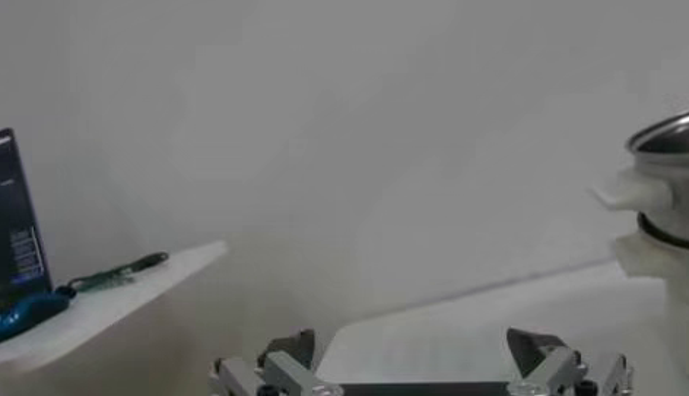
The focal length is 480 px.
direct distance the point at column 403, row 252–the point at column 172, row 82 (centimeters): 47.9
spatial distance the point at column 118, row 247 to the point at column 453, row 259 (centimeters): 62.0
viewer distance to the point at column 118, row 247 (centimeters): 93.3
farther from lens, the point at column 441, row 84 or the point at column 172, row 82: point at column 172, row 82
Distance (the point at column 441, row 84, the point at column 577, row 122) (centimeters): 20.9
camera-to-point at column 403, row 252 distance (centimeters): 79.8
